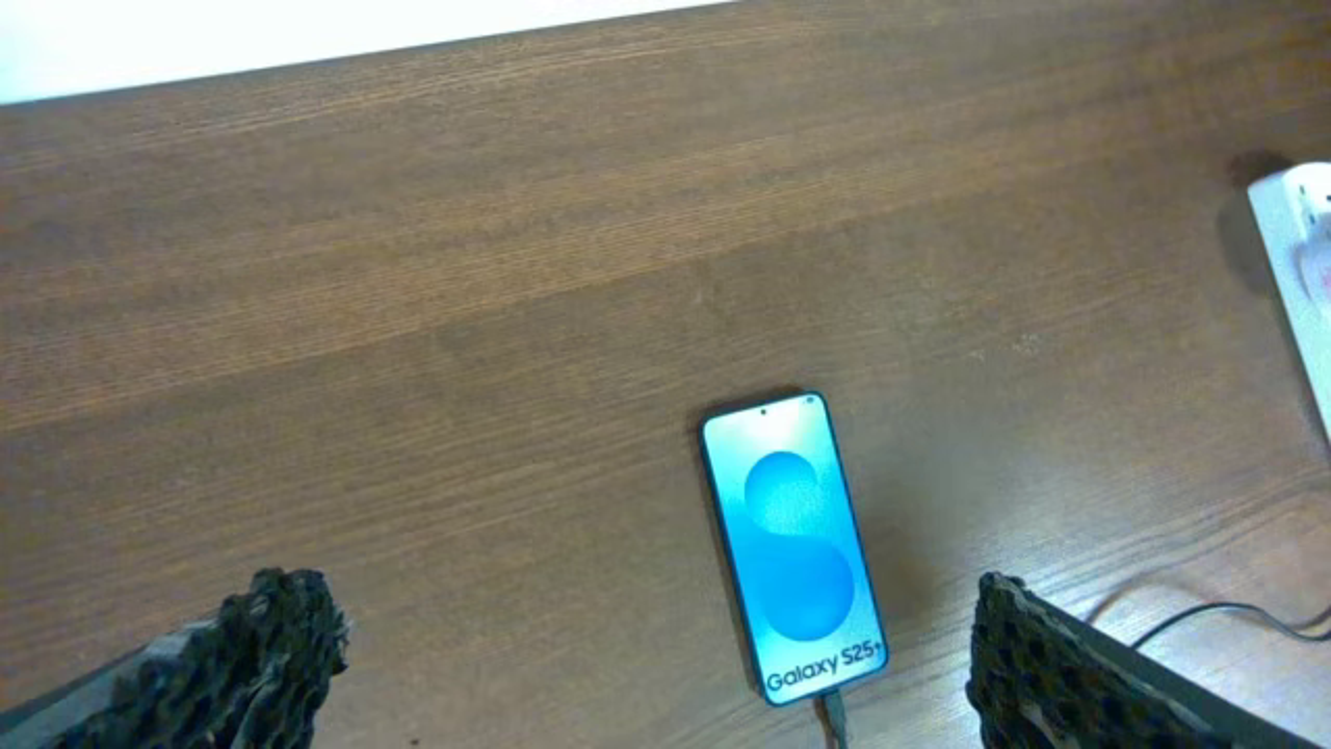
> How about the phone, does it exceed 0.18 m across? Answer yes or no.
No
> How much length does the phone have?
0.157 m
